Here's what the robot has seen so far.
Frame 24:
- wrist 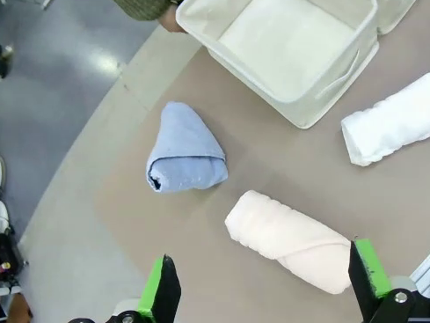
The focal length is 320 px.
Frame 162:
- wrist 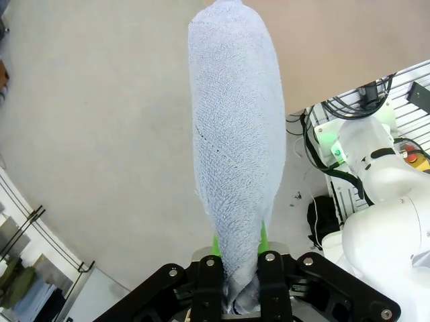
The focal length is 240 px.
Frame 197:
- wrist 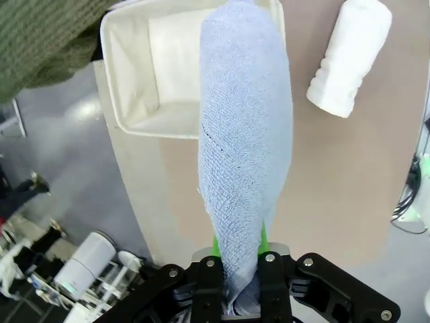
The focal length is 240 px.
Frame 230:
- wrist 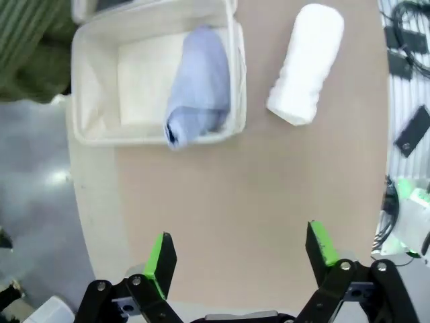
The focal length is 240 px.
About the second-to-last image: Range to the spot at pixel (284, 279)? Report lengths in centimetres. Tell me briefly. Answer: Close to 9.9 centimetres.
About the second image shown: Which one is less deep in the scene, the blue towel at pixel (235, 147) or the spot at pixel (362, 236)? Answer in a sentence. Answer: I'd say the blue towel at pixel (235, 147).
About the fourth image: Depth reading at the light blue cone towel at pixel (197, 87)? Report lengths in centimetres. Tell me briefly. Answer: 33.2 centimetres from the camera.
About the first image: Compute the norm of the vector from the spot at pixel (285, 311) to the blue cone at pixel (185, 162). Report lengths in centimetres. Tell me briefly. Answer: 31.6 centimetres
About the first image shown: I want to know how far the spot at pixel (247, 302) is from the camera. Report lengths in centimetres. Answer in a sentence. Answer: That's 54.7 centimetres.
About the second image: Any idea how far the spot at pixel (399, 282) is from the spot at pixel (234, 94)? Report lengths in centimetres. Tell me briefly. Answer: Around 38.7 centimetres.
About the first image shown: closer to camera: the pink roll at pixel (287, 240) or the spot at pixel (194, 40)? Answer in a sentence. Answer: The pink roll at pixel (287, 240) is nearer.
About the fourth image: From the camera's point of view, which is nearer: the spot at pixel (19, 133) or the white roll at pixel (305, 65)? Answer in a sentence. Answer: The white roll at pixel (305, 65) is closest.
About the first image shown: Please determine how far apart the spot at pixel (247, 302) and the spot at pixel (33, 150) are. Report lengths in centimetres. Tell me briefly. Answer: Around 233.2 centimetres.
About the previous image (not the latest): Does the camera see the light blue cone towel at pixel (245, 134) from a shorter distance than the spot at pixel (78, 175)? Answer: Yes.
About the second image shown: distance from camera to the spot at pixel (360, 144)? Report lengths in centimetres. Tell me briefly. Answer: Looks like 48.4 centimetres.
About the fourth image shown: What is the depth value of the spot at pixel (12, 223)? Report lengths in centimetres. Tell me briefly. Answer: About 205.4 centimetres from the camera.
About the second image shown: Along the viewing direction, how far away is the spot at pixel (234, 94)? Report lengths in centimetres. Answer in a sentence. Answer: It's 15.0 centimetres away.
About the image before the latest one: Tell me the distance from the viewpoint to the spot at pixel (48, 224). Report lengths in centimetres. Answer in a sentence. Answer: I'd estimate 335.4 centimetres.
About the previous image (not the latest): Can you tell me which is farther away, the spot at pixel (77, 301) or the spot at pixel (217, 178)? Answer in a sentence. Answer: The spot at pixel (77, 301) is the more distant one.
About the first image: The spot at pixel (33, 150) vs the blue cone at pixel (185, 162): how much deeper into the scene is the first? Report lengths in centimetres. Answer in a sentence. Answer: The gap is 178.5 centimetres.
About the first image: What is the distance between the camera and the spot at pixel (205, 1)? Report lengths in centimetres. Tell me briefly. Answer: Close to 53.1 centimetres.
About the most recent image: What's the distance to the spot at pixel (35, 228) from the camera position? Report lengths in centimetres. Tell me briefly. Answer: Around 193.2 centimetres.
